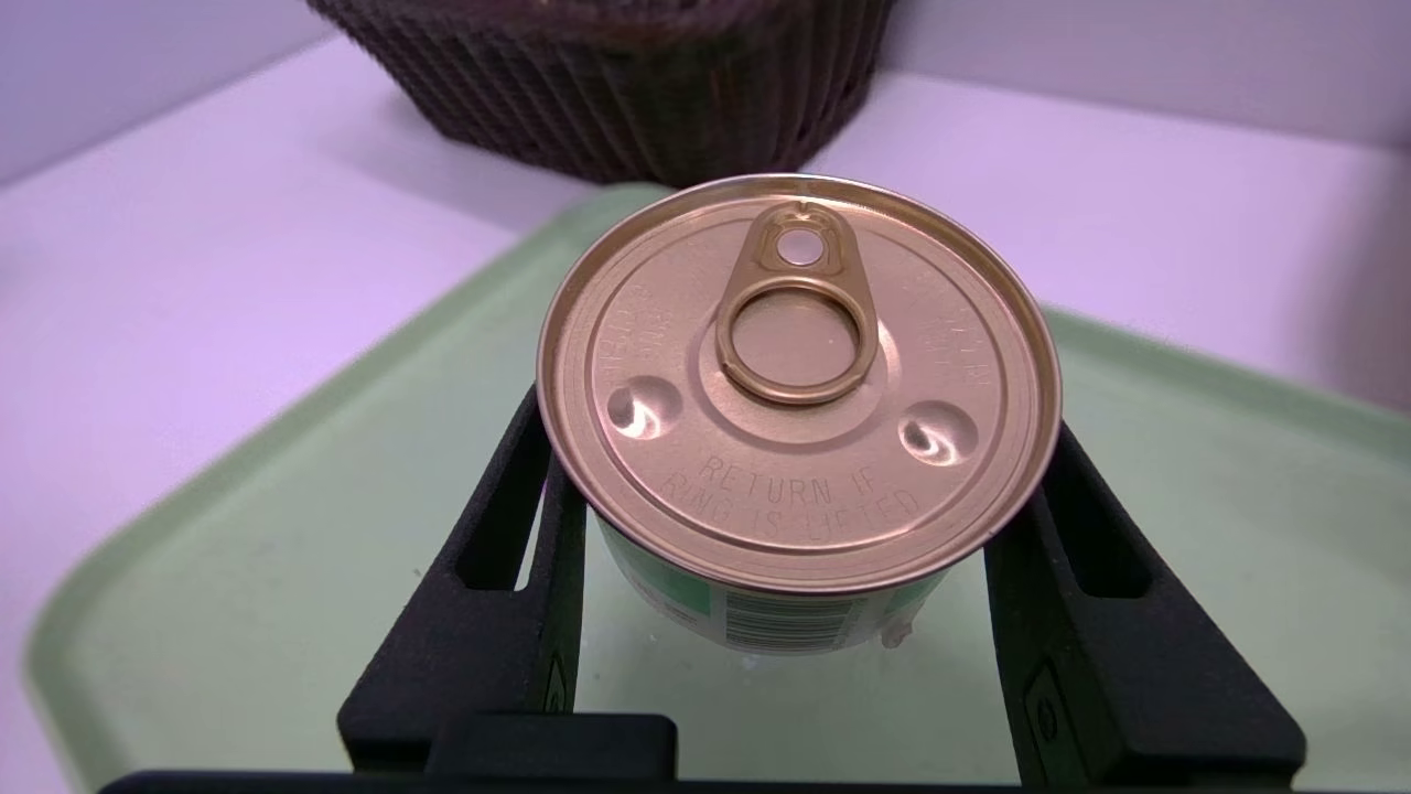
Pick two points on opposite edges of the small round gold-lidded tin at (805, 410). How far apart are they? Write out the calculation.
True span: about 6.8 cm
Edge pixels: (616, 227), (959, 560)
Span in the image = sqrt((959 - 616)^2 + (560 - 227)^2) = 478 px
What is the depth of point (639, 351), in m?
0.100
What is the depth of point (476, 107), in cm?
35.1
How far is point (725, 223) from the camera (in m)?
0.113
